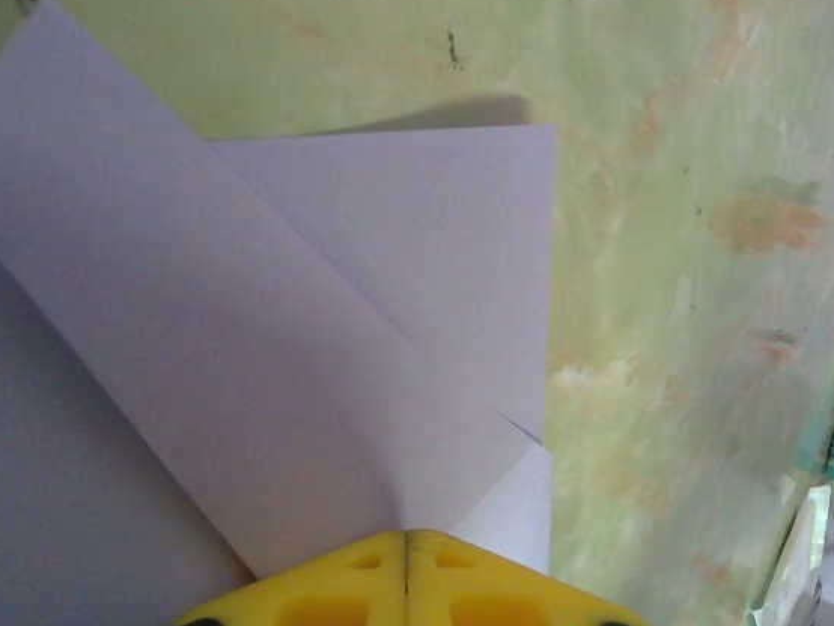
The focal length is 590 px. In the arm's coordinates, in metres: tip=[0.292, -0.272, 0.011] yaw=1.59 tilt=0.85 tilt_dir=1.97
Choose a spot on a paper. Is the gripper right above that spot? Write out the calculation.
Paper: pixel (295, 414)
Going straight down, the gripper lands at: (407, 522)
Gap right in the picture ≈ -0.021 m
Gap up in the picture ≈ 0.023 m
Picture right, in the arm's axes = (cos(yaw), sin(yaw)) = (cos(1.59), sin(1.59)) = (-0.019, 1.000)
Picture up, in the arm's axes = (-sin(yaw), cos(yaw)) = (-1.000, -0.019)
Move = gap right × picture right + gap up × picture up = -0.021 × (-0.019, 1.000) + 0.023 × (-1.000, -0.019) = (-0.023, -0.021) m
Goal = tip + move = (0.292, -0.272) + (-0.023, -0.021) = (0.269, -0.293) m
Distance to move = √((-0.023)² + (-0.021)²) = 0.031 m
Lined up (within 0.02 m)? 0.031 ≥ 0.02, so no
